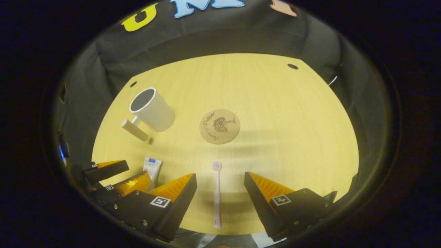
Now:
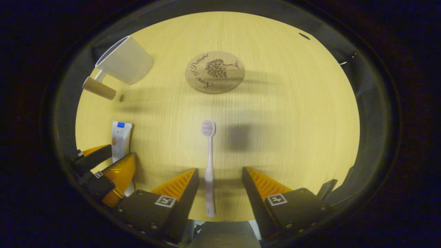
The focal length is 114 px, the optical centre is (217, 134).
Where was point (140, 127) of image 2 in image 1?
[167, 164]
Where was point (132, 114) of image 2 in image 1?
[161, 154]
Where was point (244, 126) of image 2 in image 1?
[241, 164]
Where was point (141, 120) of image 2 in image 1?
[168, 159]
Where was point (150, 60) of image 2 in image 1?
[172, 113]
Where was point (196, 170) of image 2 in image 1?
[208, 194]
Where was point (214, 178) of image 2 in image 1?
[221, 200]
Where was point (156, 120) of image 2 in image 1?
[180, 160]
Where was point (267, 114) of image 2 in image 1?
[257, 154]
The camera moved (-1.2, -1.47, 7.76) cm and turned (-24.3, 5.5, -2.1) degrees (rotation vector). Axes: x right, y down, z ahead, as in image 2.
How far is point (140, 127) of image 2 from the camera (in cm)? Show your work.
In image 1: (167, 164)
Lens distortion: too large to triangulate
Estimated depth ≈ 15.4 cm
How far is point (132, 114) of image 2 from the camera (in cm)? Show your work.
In image 1: (161, 154)
Lens distortion: too large to triangulate
Estimated depth ≈ 15.6 cm
